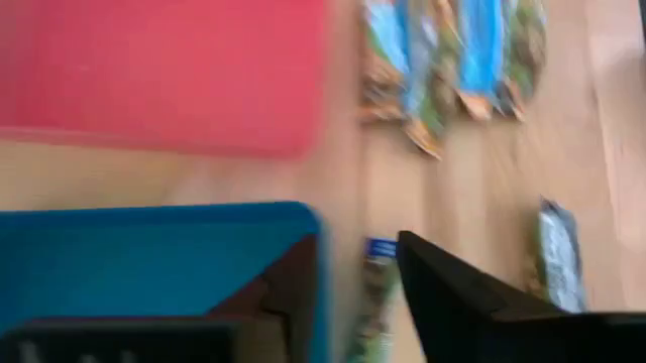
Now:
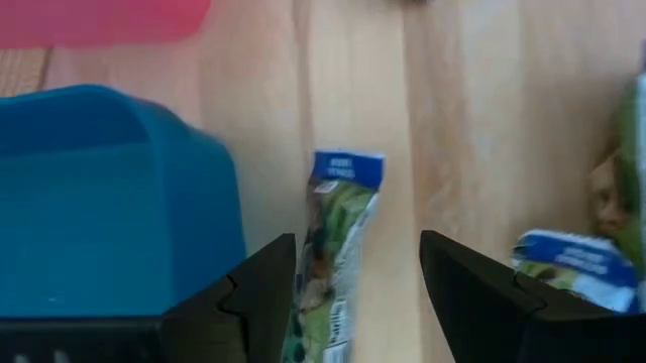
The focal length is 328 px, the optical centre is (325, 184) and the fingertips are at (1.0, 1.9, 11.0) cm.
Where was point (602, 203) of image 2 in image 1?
[531, 279]
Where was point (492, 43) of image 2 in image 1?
[469, 185]
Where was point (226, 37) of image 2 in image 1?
[313, 163]
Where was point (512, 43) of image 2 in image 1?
[480, 186]
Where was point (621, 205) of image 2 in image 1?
[538, 279]
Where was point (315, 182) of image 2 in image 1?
[370, 257]
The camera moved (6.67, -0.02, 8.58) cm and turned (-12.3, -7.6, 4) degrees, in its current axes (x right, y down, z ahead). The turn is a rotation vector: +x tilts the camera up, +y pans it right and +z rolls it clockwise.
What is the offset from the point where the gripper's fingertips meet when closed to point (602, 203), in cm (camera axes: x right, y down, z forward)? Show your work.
Same point in image 1: (531, 279)
Lens distortion: small, but the shift is too small to rely on once the turn is undone
Depth by eye ≈ 12.7 cm
Right of the camera ≈ 10.9 cm
Down from the camera ≈ 0.7 cm
From the fingertips = (right, down, depth) - fingertips = (10.9, 0.7, 12.7) - (1.0, 1.9, 11.0) = (9.9, -1.2, 1.7) cm
Between the fingers? no
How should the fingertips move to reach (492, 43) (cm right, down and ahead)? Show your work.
Same point in image 1: (469, 185)
Lens distortion: small
Corrected for the turn = (469, 185) rotated by (12.3, 7.6, -4) degrees = (527, 98)
Parallax in y = 98 - 43 = 55 px
Pixels from centre = 98 - 184 = -86 px
Depth = (focal length · move down - pixels from centre · move ahead) / parallax = (328 · (-0.02) - (-86) · 8.58) / 55 = (-6.56 - (-737.88)) / 55 = 731.32 / 55 = 13.3 cm
Right of the camera = (x - centre x) · depth / focal length = (492 - 325) · 13.3 / 328 = 6.8 cm
Down from the camera = (y - centre y) · depth / focal length = (43 - 184) · 13.3 / 328 = -5.7 cm
From the fingertips = (right, down, depth) - fingertips = (6.8, -5.7, 13.3) - (1.0, 1.9, 11.0) = (5.8, -7.6, 2.3) cm
Between the fingers? no
